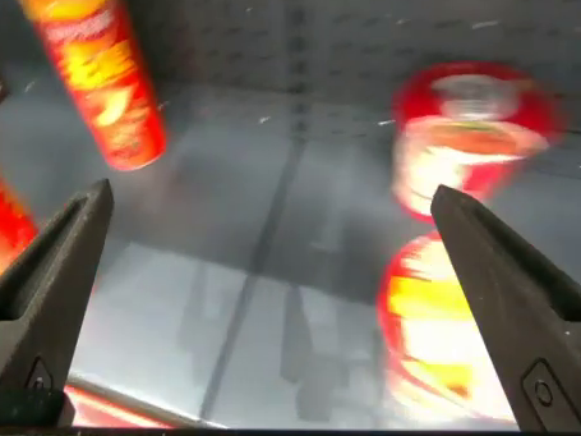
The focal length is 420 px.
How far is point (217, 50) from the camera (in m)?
0.40
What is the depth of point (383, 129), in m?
0.42
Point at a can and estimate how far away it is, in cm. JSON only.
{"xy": [73, 5], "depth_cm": 31.2}
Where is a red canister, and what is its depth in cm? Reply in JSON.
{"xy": [475, 116], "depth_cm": 33.7}
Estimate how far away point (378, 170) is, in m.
0.43
